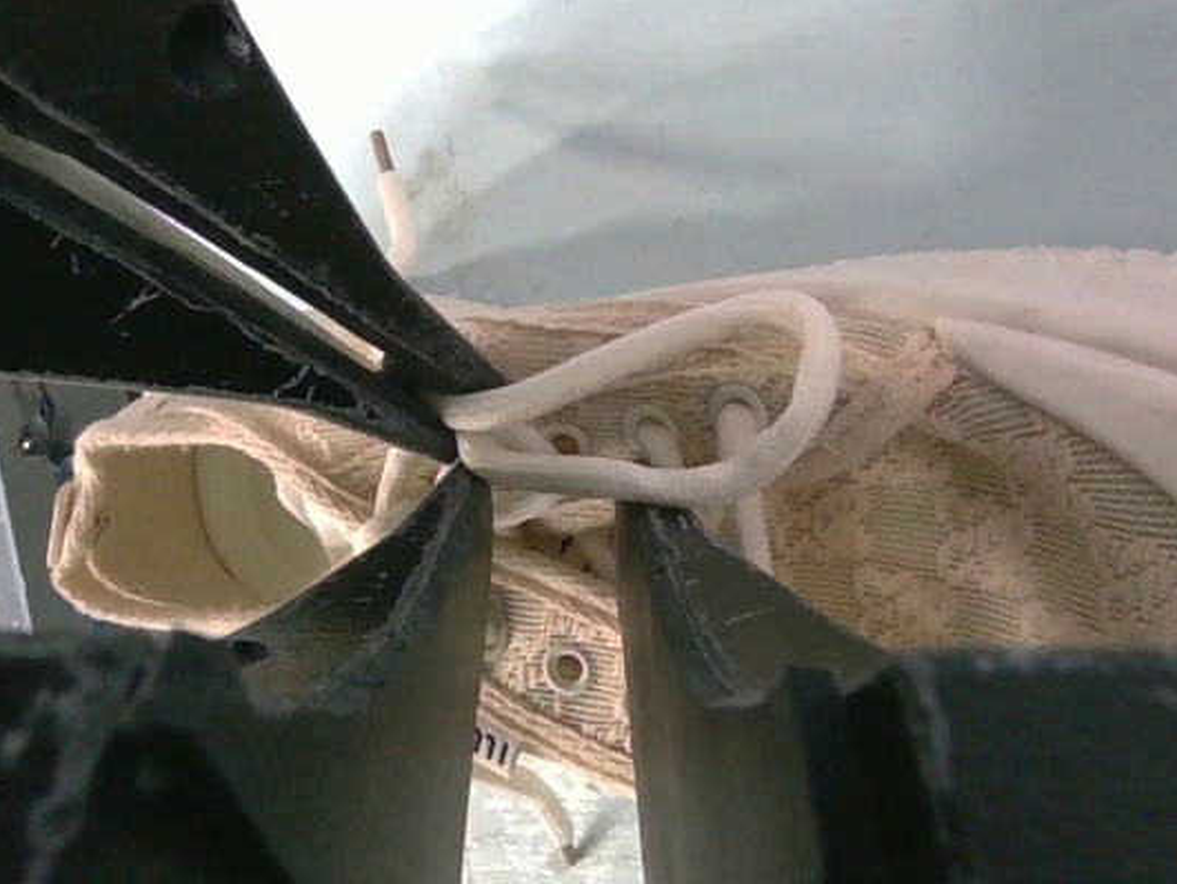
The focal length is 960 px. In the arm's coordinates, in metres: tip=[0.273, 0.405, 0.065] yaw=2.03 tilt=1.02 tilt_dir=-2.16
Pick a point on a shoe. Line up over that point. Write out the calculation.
Shoe: at (1031, 449)
Spot straight below the gripper: (547, 467)
Offset right in the picture ≈ 0.066 m
Offset up in the picture ≈ 0.007 m
Picture right, in the arm's axes = (cos(yaw), sin(yaw)) = (cos(2.03), sin(2.03)) = (-0.443, 0.896)
Picture up, in the arm's axes = (-sin(yaw), cos(yaw)) = (-0.896, -0.443)
Move = offset right · picture right + offset up · picture up = 0.066 · (-0.443, 0.896) + 0.007 · (-0.896, -0.443) = (-0.036, 0.056) m
Target = tip + move = (0.273, 0.405) + (-0.036, 0.056) = (0.237, 0.461) m
Distance to move = √((-0.036)² + 0.056²) = 0.067 m
Already lined up (within 0.02 m)? 0.067 ≥ 0.02, so no
